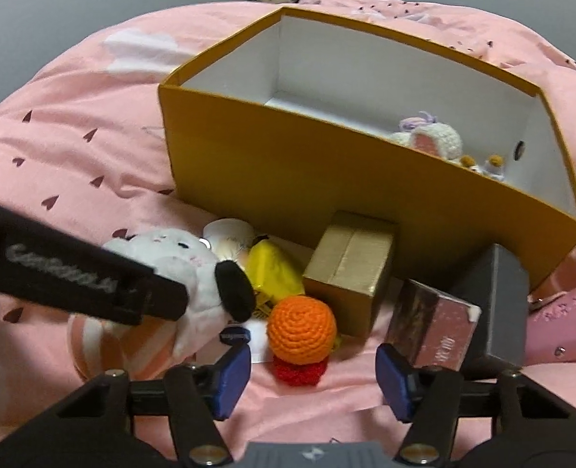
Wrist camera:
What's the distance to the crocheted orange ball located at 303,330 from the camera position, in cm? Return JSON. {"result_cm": 19.7}
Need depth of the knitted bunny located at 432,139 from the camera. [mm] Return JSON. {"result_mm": 255}
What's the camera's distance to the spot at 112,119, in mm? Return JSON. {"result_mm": 281}
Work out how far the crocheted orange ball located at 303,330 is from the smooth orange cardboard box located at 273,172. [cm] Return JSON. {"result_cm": 10.6}
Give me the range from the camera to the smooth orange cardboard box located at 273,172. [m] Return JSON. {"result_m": 0.239}
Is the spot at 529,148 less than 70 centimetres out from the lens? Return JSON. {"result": true}
